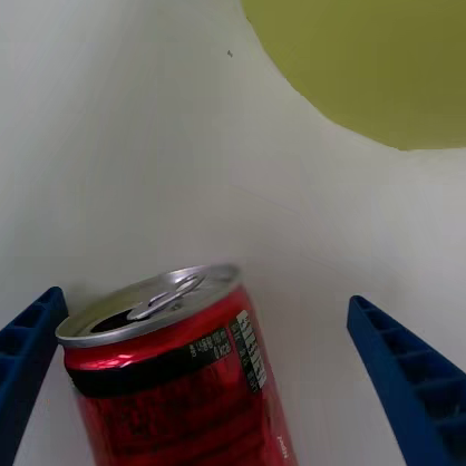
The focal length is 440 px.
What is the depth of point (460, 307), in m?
0.176
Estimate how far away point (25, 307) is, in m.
0.137
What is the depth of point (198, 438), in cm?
9.6
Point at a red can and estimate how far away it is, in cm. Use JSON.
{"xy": [184, 419], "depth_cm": 9.5}
